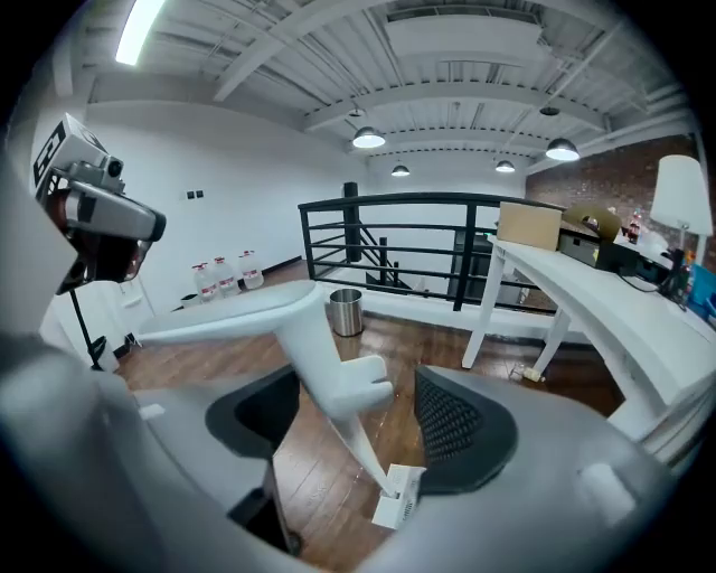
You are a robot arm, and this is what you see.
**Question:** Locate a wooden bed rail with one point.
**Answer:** This image doesn't seem to have a wooden bed rail in it.

**Question:** Point to any trash can.
**Answer:** 347,312

